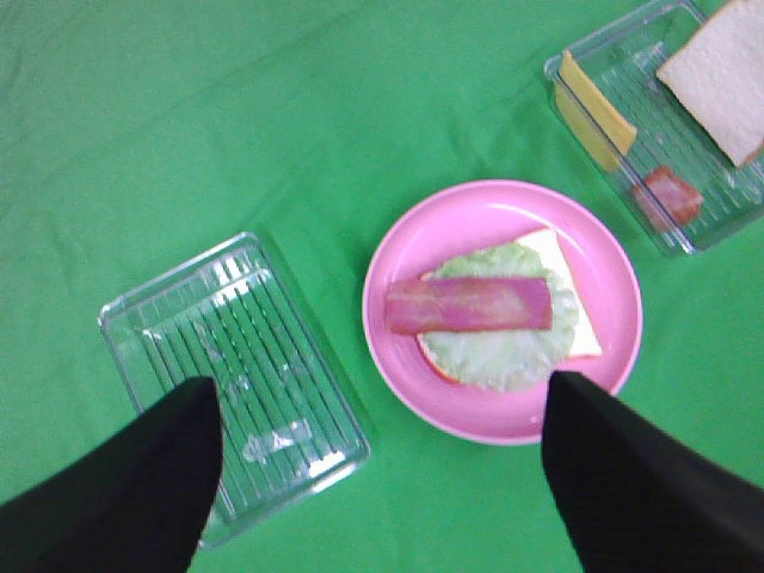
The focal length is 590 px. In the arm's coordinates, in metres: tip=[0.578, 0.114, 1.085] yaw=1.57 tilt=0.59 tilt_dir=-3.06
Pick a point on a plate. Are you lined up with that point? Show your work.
Plate: pixel (473, 215)
Spot straight below the gripper: (391, 400)
Offset right in the picture ≈ 0.067 m
Offset up in the picture ≈ 0.151 m
Picture right, in the arm's axes = (cos(yaw), sin(yaw)) = (cos(1.57), sin(1.57)) = (0.001, 1.000)
Picture up, in the arm's axes = (-sin(yaw), cos(yaw)) = (-1.000, 0.001)
Move = offset right * picture right + offset up * picture up = 0.067 * (0.001, 1.000) + 0.151 * (-1.000, 0.001) = (-0.151, 0.067) m
New position = tip + move = (0.578, 0.114) + (-0.151, 0.067) = (0.427, 0.181) m
Distance to move = sqrt((-0.151)^2 + 0.067^2) = 0.165 m
Lined up (within 0.02 m)? 0.165 >= 0.02, so no
